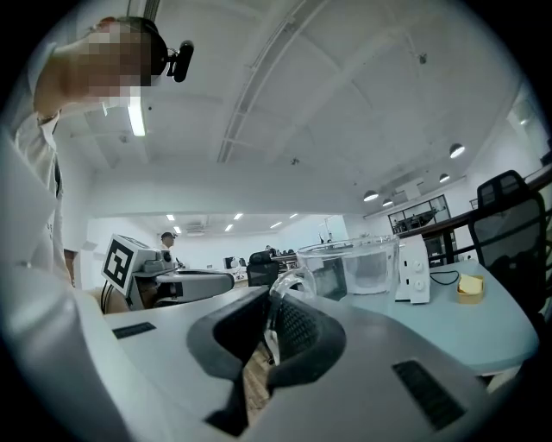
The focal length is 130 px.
Compare the depth of the spot at (x=307, y=169) and the spot at (x=325, y=113); which is closer to the camera?
Going with the spot at (x=325, y=113).
Which is nearer to us in this shot, the spot at (x=201, y=203) or the spot at (x=270, y=113)?
It looks like the spot at (x=270, y=113) is nearer.
What's the z-distance of the spot at (x=206, y=147) from the camera, in meters?
2.42 meters from the camera.
Tell me the distance from the viewpoint to the spot at (x=289, y=148). [meters]
Approximately 3.10 meters.
Taking depth into account, what's the distance between the spot at (x=270, y=113) and the spot at (x=195, y=196), in meters?
Just about 2.32 meters.
Tell me the distance between the spot at (x=325, y=113) and the spot at (x=206, y=147). [meters]
Looks like 2.68 meters.
